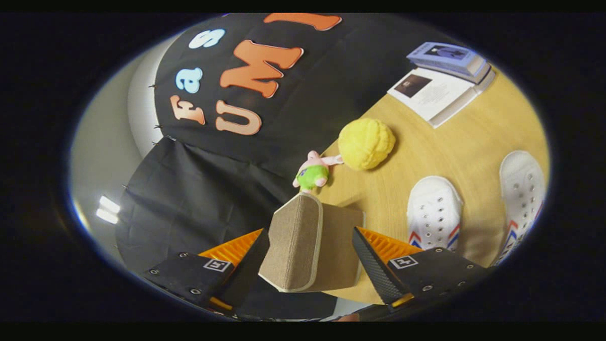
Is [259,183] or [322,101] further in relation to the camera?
[259,183]

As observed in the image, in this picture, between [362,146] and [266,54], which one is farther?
[266,54]

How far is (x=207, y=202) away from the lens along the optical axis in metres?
0.939

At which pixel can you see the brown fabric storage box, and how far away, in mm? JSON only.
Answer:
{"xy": [305, 243], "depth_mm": 250}

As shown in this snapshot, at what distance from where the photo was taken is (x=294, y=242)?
0.245m

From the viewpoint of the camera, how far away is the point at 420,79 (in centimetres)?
29.0

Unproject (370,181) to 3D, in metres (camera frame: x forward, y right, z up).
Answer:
(0.386, 0.168, -0.030)

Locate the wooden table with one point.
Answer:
(462, 148)

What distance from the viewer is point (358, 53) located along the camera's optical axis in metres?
0.470

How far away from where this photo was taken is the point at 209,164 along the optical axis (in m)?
1.071

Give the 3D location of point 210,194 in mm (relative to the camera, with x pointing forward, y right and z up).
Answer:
(972, -616, -178)

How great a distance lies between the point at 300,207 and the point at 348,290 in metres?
0.238

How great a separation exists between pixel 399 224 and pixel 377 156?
18.3 cm

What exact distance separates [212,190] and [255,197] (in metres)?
0.317

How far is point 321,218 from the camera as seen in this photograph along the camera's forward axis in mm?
290

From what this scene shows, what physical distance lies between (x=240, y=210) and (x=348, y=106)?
966 mm

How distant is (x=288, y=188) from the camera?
1251 millimetres

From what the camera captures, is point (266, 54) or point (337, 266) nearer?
point (337, 266)

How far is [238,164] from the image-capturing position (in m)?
1.156
